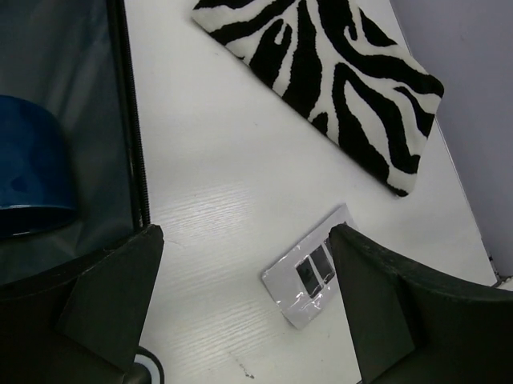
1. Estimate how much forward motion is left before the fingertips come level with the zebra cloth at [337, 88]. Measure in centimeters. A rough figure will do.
33 cm
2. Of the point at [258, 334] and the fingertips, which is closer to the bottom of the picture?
the point at [258, 334]
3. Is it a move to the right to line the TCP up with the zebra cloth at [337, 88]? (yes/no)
yes
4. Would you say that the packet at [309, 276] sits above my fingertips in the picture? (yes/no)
no
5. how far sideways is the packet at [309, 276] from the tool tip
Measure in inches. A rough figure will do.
3 in right
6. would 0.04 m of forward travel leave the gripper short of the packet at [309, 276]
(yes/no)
yes
